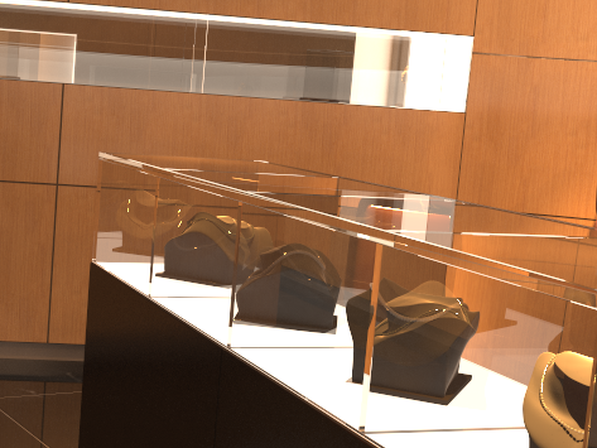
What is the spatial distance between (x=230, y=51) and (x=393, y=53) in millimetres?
869

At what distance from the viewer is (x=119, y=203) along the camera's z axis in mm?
3485

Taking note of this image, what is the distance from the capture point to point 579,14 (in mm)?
6102

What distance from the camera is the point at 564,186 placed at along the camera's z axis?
20.3 feet

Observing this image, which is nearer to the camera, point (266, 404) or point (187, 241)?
point (266, 404)

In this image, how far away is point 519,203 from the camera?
622cm

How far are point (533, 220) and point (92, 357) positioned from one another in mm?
1759

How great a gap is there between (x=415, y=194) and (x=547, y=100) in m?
3.44

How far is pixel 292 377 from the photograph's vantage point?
2308 mm

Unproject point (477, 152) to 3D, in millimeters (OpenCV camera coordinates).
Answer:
(951, -386, 6165)

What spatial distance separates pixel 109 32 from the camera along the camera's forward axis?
5.60m

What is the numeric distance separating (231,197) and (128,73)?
10.4 feet

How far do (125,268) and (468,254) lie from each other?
1818mm

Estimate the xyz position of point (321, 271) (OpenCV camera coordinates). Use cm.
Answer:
(4, 9, 220)

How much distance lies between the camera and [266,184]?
2.85m

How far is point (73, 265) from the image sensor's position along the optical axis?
18.7 feet

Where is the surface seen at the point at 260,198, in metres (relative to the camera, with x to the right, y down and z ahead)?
(-0.08, -0.06, 2.48)

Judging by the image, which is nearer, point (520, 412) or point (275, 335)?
point (520, 412)

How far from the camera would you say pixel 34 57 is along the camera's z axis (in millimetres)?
5520

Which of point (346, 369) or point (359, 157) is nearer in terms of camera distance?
point (346, 369)

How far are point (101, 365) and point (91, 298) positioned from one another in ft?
0.84

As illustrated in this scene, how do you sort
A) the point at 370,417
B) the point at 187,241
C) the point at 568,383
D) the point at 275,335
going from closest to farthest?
1. the point at 568,383
2. the point at 370,417
3. the point at 275,335
4. the point at 187,241

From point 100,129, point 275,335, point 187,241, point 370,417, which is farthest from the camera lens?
point 100,129
